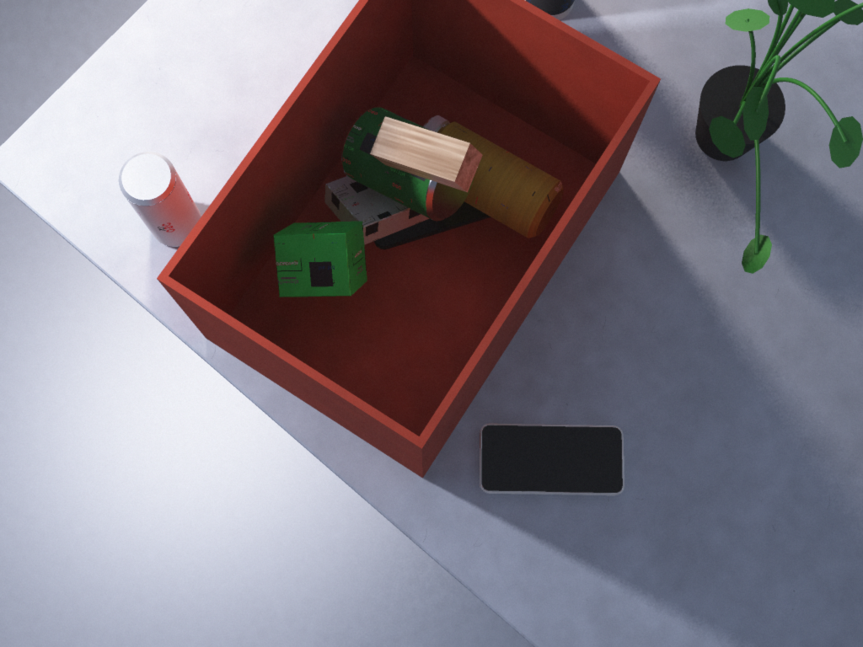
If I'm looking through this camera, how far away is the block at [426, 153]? 101 centimetres
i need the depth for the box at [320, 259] 106 centimetres
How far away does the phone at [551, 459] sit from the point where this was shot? 113 centimetres
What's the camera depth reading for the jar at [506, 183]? 111 centimetres
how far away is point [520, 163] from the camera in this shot 112 centimetres
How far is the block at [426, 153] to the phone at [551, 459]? 33 centimetres
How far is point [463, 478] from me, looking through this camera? 113 centimetres
